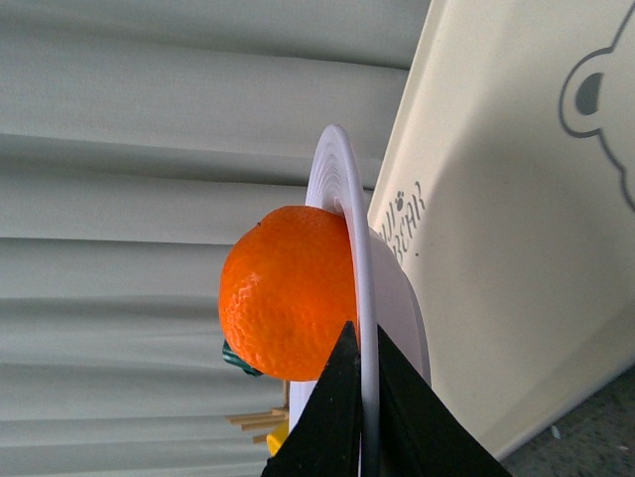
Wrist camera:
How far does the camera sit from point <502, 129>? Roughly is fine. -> 217 millimeters
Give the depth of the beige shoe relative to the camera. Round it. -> no beige shoe visible
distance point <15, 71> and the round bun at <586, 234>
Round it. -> no round bun visible
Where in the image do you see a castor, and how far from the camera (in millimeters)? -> not in the image
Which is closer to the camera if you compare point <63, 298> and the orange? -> the orange
